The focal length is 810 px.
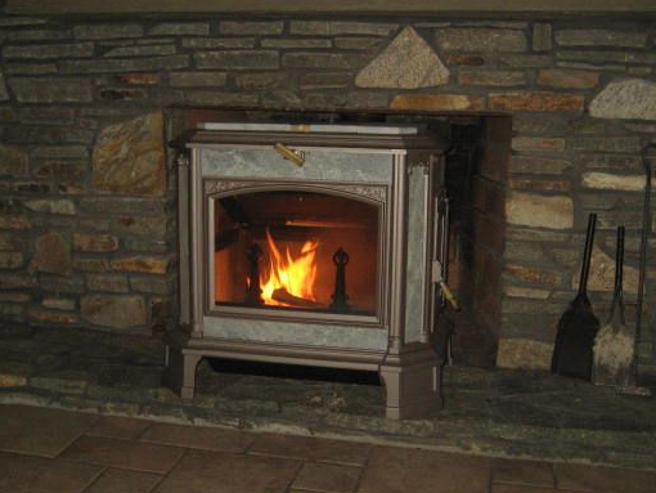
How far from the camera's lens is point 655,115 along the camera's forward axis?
2824 mm

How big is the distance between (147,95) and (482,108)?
1283mm

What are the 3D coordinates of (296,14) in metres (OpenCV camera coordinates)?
(-0.11, -0.82, 2.86)

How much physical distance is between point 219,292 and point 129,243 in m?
0.67

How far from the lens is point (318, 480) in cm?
240

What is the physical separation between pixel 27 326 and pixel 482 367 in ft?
6.21

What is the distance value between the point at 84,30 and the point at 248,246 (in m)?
1.12

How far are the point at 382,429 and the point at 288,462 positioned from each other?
13.1 inches

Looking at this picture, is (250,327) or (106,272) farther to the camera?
(106,272)

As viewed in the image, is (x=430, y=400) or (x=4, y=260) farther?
(x=4, y=260)

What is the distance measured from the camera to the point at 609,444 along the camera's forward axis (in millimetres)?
2530

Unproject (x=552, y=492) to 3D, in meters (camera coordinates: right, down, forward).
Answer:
(0.65, 0.71, 2.35)

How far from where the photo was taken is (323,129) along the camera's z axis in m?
2.62

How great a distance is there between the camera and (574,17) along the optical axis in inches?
108

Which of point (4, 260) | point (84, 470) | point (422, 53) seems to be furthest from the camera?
point (4, 260)

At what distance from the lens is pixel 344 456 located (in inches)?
101

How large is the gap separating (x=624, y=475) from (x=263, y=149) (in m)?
1.52

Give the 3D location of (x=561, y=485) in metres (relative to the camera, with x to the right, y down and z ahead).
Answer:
(0.69, 0.71, 2.39)

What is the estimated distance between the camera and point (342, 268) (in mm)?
2758

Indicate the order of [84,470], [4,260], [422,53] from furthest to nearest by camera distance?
[4,260]
[422,53]
[84,470]

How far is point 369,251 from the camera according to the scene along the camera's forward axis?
2731 mm

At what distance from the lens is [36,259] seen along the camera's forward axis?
335 centimetres

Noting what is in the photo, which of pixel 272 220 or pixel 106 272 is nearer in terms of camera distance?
pixel 272 220
